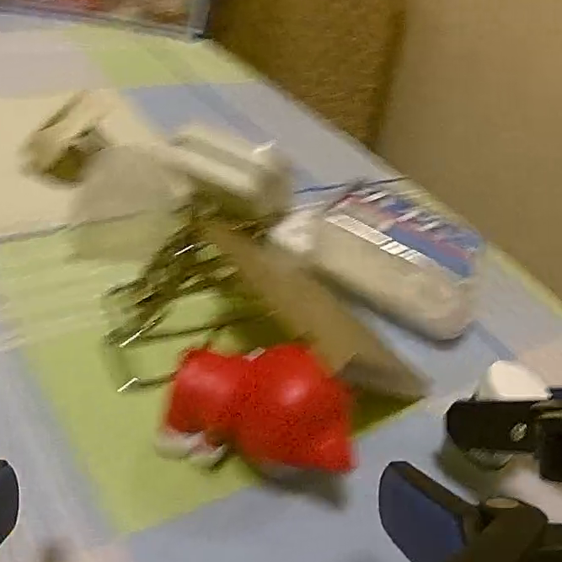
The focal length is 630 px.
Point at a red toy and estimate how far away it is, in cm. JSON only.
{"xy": [275, 405], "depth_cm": 19.9}
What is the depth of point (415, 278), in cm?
28.1
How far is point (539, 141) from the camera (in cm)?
77.0
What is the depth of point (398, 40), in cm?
92.5
